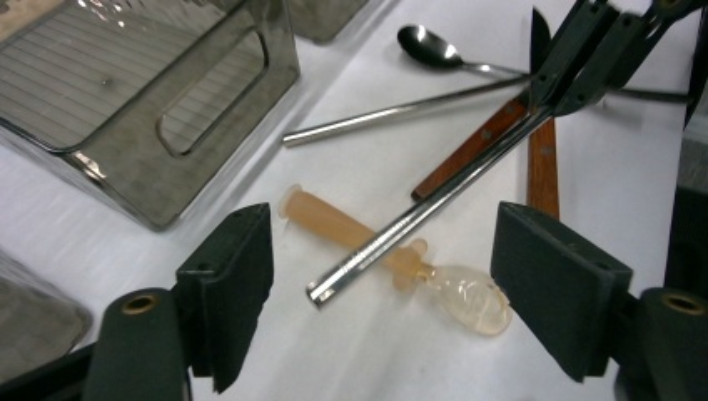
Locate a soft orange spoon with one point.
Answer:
[359,239]

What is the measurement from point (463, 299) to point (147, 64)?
283 mm

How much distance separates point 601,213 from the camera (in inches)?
7.82

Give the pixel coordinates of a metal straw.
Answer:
(418,221)

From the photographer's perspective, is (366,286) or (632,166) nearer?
(366,286)

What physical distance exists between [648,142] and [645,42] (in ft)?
0.395

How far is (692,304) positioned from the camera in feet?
0.206

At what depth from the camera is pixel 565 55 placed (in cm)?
14.0

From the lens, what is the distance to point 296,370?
6.58 inches

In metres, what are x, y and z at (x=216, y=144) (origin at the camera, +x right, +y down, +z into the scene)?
(-0.081, -0.033, 0.212)

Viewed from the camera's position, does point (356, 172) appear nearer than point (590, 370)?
No

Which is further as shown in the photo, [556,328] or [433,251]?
[433,251]

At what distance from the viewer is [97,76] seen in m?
0.276

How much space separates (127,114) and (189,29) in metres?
0.180

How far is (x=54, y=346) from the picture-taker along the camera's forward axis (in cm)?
16.5

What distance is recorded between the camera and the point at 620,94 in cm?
23.5

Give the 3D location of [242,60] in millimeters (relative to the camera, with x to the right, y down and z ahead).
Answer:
(-85, -107, 275)

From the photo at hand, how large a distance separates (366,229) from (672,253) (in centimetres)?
15.8

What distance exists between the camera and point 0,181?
23.1cm
